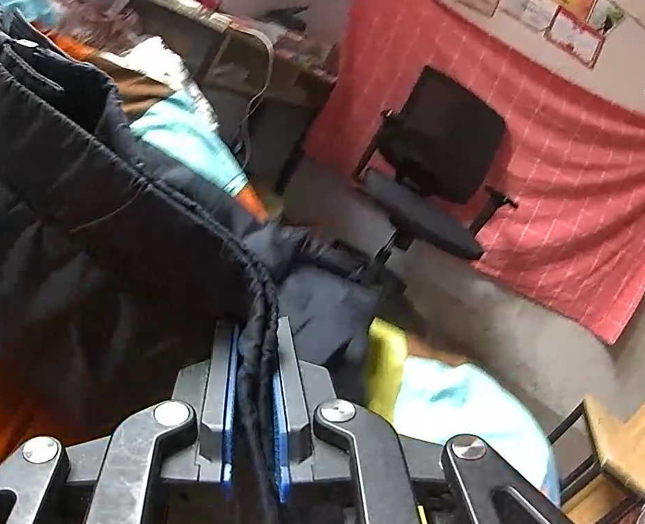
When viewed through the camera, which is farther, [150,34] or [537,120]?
[537,120]

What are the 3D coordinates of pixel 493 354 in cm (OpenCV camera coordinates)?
(83.4, 45.2, 191.4)

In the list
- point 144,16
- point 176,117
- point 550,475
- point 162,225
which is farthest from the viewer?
point 144,16

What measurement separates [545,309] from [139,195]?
2.02 metres

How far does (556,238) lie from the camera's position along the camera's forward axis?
66.79 inches

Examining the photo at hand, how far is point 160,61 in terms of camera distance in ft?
2.46

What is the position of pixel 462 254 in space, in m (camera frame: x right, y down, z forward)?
(0.471, -0.017, 1.371)

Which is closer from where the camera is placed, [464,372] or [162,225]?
[162,225]

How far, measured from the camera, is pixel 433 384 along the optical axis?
0.53 metres

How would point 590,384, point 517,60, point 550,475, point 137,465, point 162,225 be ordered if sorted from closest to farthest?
point 137,465 → point 162,225 → point 550,475 → point 517,60 → point 590,384

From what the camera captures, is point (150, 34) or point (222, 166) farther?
point (150, 34)

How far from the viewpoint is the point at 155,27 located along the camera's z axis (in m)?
0.89

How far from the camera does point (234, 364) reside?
3.88 inches

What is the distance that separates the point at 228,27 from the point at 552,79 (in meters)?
1.42

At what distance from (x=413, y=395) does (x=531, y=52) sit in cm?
171.4

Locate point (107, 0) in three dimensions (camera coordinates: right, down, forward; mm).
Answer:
(-550, -694, 865)

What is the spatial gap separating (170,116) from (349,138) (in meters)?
1.32

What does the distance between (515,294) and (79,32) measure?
1905mm

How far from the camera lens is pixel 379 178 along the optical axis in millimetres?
1458

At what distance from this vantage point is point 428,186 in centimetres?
170.8

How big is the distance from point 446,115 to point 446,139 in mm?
98

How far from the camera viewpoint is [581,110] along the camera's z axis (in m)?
1.52

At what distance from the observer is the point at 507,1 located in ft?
5.03
